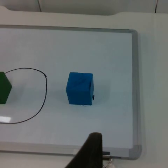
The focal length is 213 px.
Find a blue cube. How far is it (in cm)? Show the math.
Location: (81, 88)
Edge pixels: (80, 72), (80, 104)
Size in the image = 104 - 72 = 32 px
True size ≈ 6.8 cm
Depth = focal length × true size / size in the image = 213 × 6.8 / 32 = 45.3 cm
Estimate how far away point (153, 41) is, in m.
0.611
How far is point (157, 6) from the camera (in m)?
0.694
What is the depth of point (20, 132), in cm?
41.9
